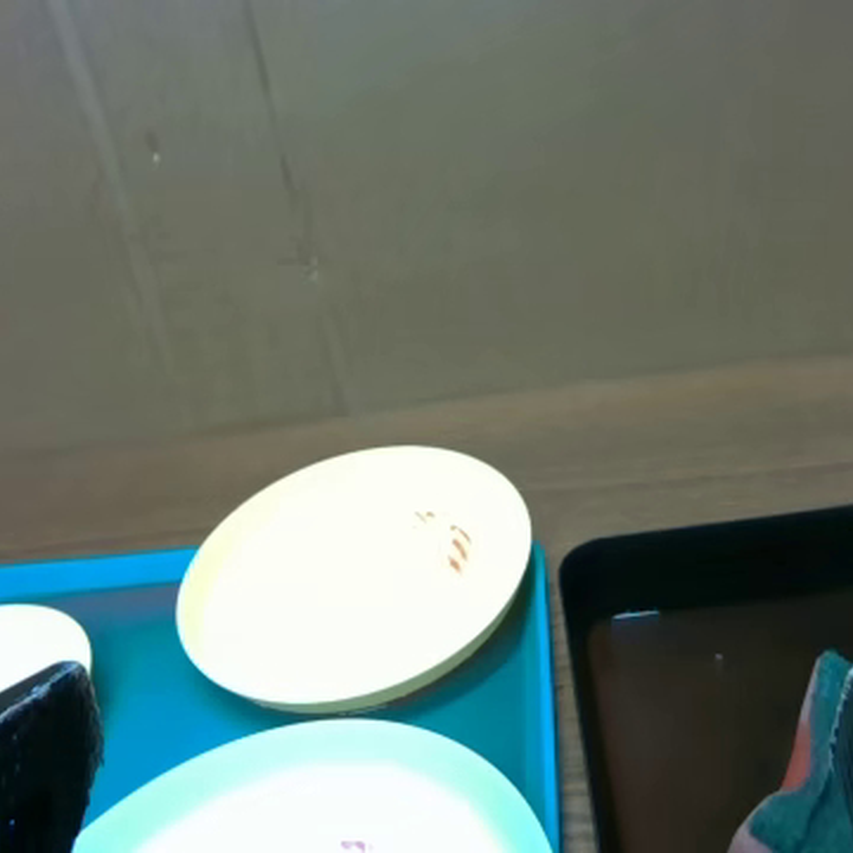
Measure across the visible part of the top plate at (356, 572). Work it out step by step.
Real size ≈ 18.3 cm
Edges: (194, 662), (520, 498)
Apparent size = √((520 - 194)² + (662 - 498)²) = 365 px
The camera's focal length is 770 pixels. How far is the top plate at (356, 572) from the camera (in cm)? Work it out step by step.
Depth = focal length · real size / apparent size = 770 · 18.3 / 365 = 38.6 cm
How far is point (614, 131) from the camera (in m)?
0.55
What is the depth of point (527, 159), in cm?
56.7
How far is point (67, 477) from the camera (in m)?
0.64
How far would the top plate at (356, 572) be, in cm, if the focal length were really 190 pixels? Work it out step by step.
Depth = focal length · real size / apparent size = 190 · 18.3 / 365 = 9.5 cm
